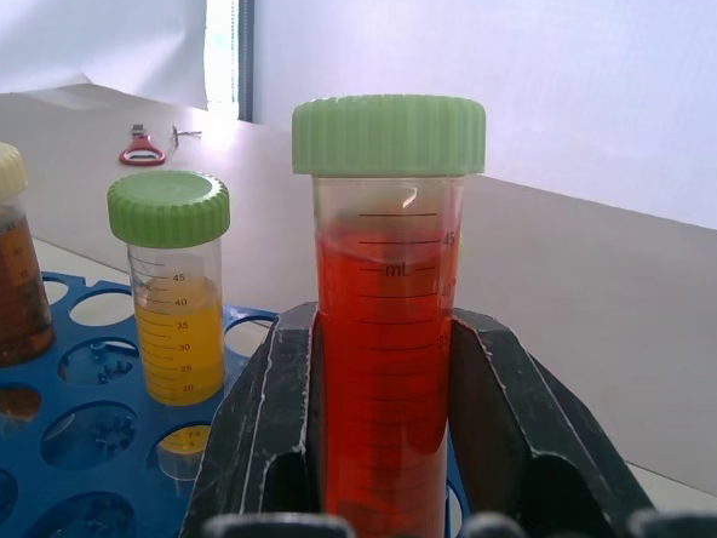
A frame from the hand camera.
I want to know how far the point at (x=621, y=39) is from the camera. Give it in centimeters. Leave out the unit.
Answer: 70.1
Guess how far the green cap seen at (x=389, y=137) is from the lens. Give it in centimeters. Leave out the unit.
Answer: 7.0
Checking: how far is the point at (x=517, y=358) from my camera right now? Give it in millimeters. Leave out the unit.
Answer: 74
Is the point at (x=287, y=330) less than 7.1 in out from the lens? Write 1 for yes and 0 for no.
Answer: 1
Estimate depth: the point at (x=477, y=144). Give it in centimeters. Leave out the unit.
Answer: 7.7
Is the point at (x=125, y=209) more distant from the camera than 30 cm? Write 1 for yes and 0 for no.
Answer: 0
